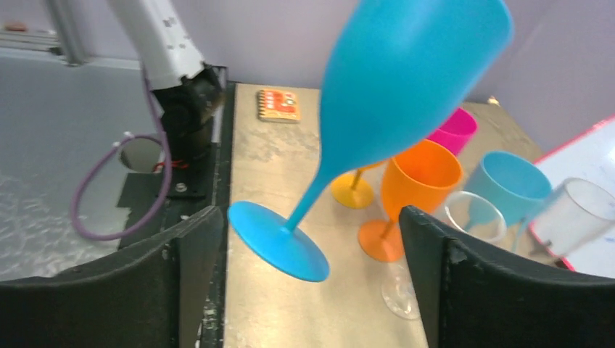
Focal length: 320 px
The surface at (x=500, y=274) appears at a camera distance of 0.072 meters.
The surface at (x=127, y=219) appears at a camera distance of 0.418 meters.
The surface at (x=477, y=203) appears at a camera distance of 0.311 meters.
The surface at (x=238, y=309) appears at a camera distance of 0.372 meters.
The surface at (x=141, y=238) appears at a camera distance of 0.399 meters.
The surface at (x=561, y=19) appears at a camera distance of 0.703 meters.
